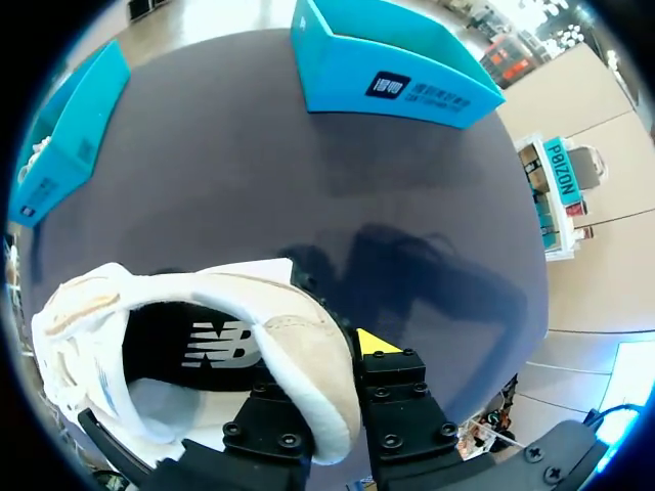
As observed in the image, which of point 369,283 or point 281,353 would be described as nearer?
point 281,353

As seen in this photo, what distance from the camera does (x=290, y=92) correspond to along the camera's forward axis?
0.269 m

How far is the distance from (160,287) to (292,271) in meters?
0.074

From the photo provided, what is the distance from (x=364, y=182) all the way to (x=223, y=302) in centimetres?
25.7

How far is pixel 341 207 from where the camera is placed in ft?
0.895

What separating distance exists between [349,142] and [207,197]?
0.692 feet

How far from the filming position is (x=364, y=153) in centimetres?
29.3

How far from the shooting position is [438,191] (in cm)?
32.6

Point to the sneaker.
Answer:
(173, 348)

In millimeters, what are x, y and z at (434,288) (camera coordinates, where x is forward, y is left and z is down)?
(303, -141, 57)

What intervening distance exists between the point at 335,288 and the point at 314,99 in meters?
0.263

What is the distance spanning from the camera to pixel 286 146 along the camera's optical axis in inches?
10.21

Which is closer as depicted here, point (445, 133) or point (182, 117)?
point (182, 117)

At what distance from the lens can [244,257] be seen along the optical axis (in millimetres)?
231

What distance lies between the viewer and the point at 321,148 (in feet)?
0.899

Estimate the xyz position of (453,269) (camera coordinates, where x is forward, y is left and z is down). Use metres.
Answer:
(0.318, -0.184, 0.030)

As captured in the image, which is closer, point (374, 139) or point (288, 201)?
point (288, 201)

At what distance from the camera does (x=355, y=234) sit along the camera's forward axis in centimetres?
27.4
